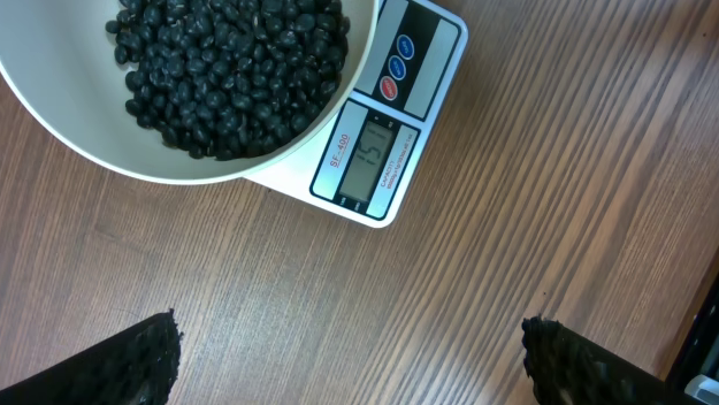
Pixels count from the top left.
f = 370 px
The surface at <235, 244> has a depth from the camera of 27.0 cm.
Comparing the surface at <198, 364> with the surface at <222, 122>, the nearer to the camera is the surface at <222, 122>.
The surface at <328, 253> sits 27.5 cm from the camera.
